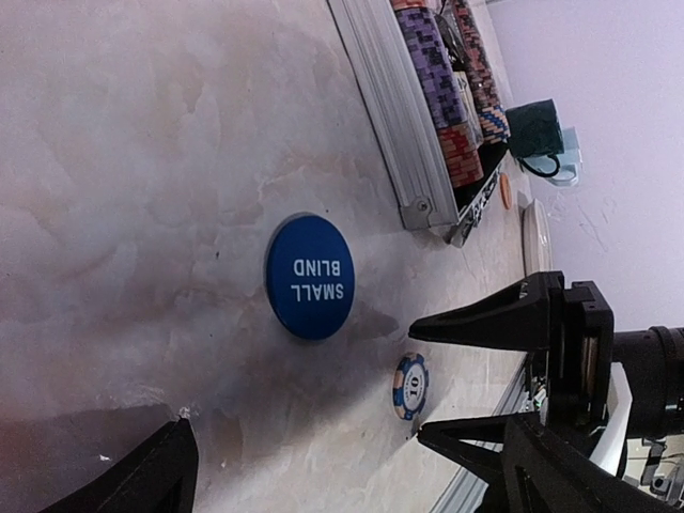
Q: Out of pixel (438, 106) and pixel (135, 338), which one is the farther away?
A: Pixel (438, 106)
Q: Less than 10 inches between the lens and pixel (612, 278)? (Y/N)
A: N
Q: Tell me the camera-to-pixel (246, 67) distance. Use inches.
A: Around 5.0 inches
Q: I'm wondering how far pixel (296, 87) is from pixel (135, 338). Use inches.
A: Around 4.7 inches
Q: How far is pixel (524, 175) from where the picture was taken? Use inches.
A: Around 24.5 inches
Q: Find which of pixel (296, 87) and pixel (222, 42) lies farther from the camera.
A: Pixel (296, 87)
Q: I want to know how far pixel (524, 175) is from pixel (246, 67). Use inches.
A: Around 24.4 inches
